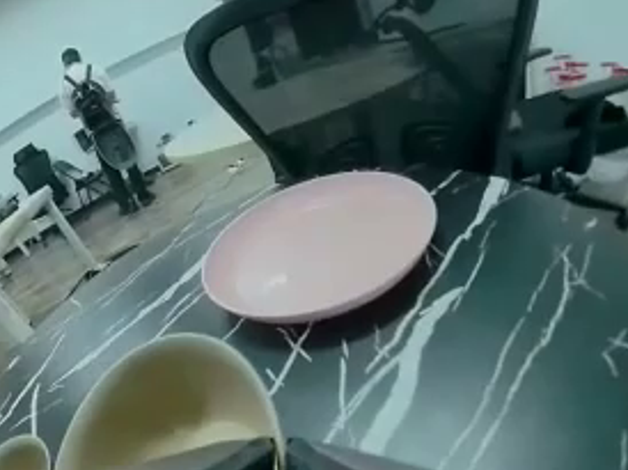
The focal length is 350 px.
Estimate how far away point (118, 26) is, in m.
3.23
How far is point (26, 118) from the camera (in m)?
3.39
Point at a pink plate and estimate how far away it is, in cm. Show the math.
Pixel: (328, 244)
Endpoints: (205, 290), (433, 207)
Span in pixels = √((433 − 205)² + (290 − 207)²) = 243 px
Real span ≈ 23.6 cm
Distance from the camera = focal length × real span / span in pixels = 350 × 23.6 / 243 = 34.0 cm
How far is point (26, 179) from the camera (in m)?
3.66
